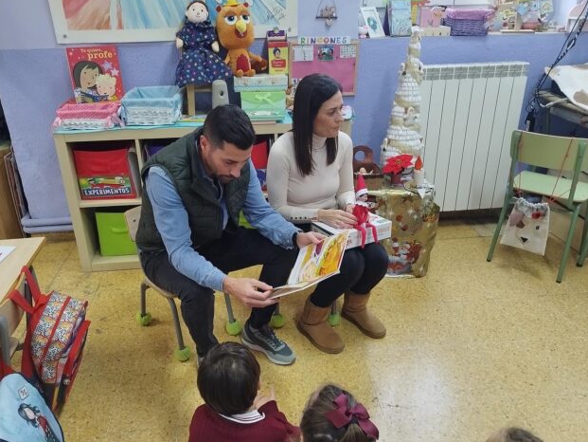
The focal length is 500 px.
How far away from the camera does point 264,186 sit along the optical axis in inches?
101

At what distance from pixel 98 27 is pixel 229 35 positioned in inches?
25.5

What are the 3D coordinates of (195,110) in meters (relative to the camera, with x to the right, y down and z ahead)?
(-0.52, -0.58, 2.64)

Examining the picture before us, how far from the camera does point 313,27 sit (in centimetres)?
262

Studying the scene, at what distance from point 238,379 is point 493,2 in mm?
2748

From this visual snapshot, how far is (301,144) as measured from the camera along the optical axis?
1959 millimetres

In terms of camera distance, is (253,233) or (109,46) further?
(109,46)

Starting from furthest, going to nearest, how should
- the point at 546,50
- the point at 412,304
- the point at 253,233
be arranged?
the point at 546,50 > the point at 412,304 > the point at 253,233

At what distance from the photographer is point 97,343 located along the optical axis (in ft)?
6.89

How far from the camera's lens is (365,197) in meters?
2.29

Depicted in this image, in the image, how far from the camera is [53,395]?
1.59 metres

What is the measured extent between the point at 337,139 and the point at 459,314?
3.27ft

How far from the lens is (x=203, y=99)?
8.78ft

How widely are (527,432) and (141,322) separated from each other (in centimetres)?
167

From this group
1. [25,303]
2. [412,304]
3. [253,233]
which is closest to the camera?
[25,303]

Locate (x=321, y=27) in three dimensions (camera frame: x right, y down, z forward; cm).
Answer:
(14, -100, 262)

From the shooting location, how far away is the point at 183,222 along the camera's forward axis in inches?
64.3

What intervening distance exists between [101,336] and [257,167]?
3.66 feet

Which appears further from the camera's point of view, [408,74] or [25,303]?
[408,74]

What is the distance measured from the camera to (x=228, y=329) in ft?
7.12

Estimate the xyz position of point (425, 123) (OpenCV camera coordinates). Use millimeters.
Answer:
(733, -540, 2820)

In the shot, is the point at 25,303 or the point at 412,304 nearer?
the point at 25,303

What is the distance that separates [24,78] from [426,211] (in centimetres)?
213
